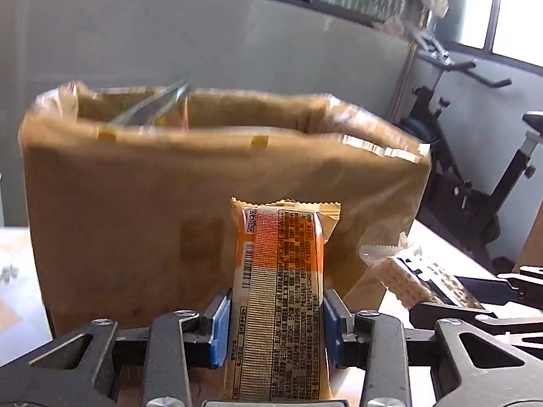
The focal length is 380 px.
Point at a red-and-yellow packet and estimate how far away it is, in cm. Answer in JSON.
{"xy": [276, 351], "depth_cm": 12.7}
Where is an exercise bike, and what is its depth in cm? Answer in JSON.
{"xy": [457, 211], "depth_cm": 145.8}
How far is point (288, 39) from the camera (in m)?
1.556
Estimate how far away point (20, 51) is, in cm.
103.9
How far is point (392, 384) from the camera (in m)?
0.068
